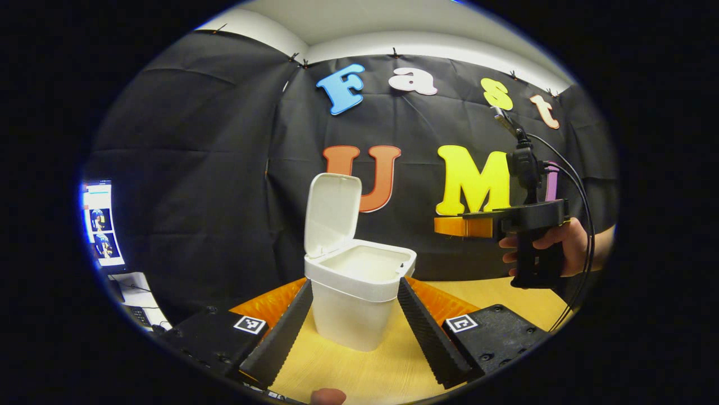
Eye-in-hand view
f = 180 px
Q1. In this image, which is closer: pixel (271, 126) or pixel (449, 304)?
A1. pixel (449, 304)

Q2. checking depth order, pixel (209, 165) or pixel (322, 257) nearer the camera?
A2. pixel (322, 257)

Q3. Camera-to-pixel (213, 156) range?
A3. 47.1 cm

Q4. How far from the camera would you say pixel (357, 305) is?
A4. 25.6 cm

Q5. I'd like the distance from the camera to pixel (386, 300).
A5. 24.7 cm

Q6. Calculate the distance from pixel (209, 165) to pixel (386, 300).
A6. 70.7 cm

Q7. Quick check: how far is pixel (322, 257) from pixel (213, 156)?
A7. 57.6 cm

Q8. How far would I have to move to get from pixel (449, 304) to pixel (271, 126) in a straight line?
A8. 90.1 cm

